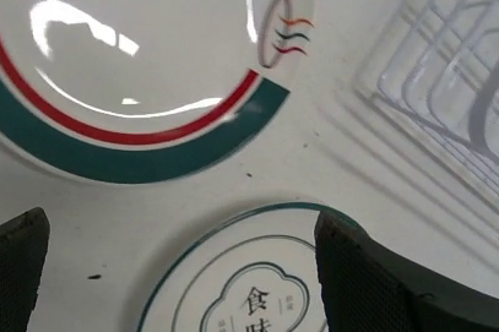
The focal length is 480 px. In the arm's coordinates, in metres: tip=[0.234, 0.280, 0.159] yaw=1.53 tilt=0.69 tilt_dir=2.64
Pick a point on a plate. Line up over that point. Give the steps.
Plate: pixel (121, 11)
Going straight down, the gripper lands at: (109, 136)
Gap right in the picture ≈ 0.010 m
Gap up in the picture ≈ 0.066 m
Picture right, in the arm's axes = (cos(yaw), sin(yaw)) = (cos(1.53), sin(1.53)) = (0.041, 0.999)
Picture up, in the arm's axes = (-sin(yaw), cos(yaw)) = (-0.999, 0.041)
Move = gap right × picture right + gap up × picture up = 0.010 × (0.041, 0.999) + 0.066 × (-0.999, 0.041) = (-0.066, 0.013) m
Target = tip + move = (0.234, 0.280) + (-0.066, 0.013) = (0.168, 0.293) m
Length of the move = √((-0.066)² + 0.013²) = 0.067 m
Lined up before the move (within 0.02 m)? 0.067 ≥ 0.02, so no
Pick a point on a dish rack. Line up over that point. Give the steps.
Dish rack: pixel (487, 72)
Going straight down, the gripper lands at: (109, 136)
Gap right in the picture ≈ 0.298 m
Gap up in the picture ≈ 0.027 m
Picture right, in the arm's axes = (cos(yaw), sin(yaw)) = (cos(1.53), sin(1.53)) = (0.041, 0.999)
Picture up, in the arm's axes = (-sin(yaw), cos(yaw)) = (-0.999, 0.041)
Move = gap right × picture right + gap up × picture up = 0.298 × (0.041, 0.999) + 0.027 × (-0.999, 0.041) = (-0.015, 0.299) m
Target = tip + move = (0.234, 0.280) + (-0.015, 0.299) = (0.219, 0.579) m
Length of the move = √((-0.015)² + 0.299²) = 0.299 m
Lined up before the move (within 0.02 m)? 0.299 ≥ 0.02, so no
